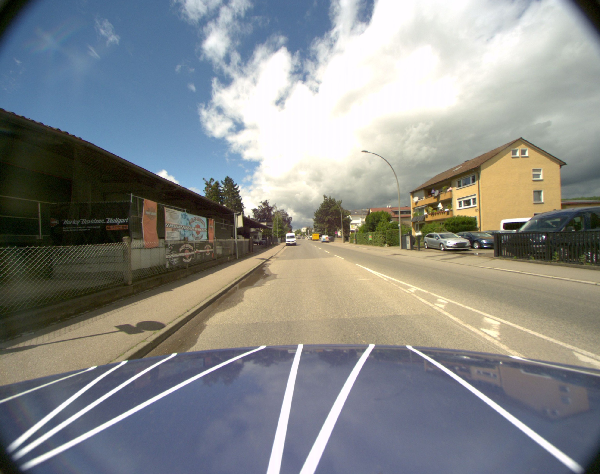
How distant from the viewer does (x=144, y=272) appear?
24.9 feet

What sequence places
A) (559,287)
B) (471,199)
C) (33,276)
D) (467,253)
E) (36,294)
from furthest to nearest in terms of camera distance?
1. (471,199)
2. (467,253)
3. (33,276)
4. (559,287)
5. (36,294)

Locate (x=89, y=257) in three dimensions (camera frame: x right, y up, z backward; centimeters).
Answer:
(-682, -59, -680)

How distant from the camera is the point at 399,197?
20614mm

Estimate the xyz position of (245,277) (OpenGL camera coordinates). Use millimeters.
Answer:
(-2369, -1612, -8944)

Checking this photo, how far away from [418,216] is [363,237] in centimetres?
1269

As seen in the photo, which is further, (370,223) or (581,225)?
(370,223)

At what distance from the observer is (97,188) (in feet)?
33.7

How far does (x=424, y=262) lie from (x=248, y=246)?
13.7 meters

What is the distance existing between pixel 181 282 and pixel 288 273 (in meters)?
4.37

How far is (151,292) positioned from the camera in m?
6.28

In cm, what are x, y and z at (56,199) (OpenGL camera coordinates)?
(-1017, 167, -876)

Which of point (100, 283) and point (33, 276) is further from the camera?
point (33, 276)

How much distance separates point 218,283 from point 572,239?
13.5 m

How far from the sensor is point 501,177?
25.1 meters

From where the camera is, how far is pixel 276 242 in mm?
46997

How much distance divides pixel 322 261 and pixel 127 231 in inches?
412

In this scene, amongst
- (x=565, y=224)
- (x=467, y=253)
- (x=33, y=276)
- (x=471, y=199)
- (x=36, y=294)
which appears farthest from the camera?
(x=471, y=199)

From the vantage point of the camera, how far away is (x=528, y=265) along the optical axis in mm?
9463

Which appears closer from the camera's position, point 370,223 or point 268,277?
point 268,277

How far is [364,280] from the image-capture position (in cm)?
781

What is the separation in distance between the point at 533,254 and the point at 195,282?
14.6m

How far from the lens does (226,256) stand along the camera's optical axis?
16.0 meters
